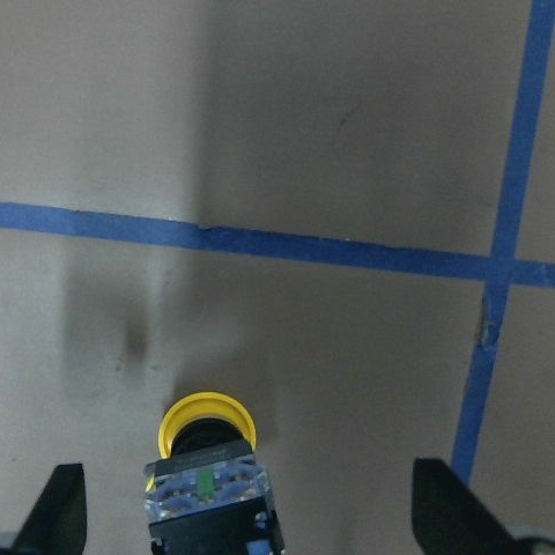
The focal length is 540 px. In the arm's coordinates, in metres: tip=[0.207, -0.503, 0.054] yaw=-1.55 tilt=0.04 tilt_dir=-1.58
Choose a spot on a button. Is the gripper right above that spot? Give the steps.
Button: pixel (206, 464)
Where the gripper would land: (244, 471)
Error right in the image ~ -0.011 m
Error up in the image ~ -0.001 m
Image right, in the arm's axes = (cos(yaw), sin(yaw)) = (cos(-1.55), sin(-1.55)) = (0.021, -1.000)
Image up, in the arm's axes = (-sin(yaw), cos(yaw)) = (1.000, 0.021)
Move = error right * image right + error up * image up = -0.011 * (0.021, -1.000) + (-0.001) * (1.000, 0.021) = (-0.001, 0.011) m
Target = tip + move = (0.207, -0.503) + (-0.001, 0.011) = (0.206, -0.492) m
Length of the move = sqrt((-0.001)**2 + 0.011**2) = 0.011 m
Lined up (within 0.02 m)? 0.011 < 0.02, so yes
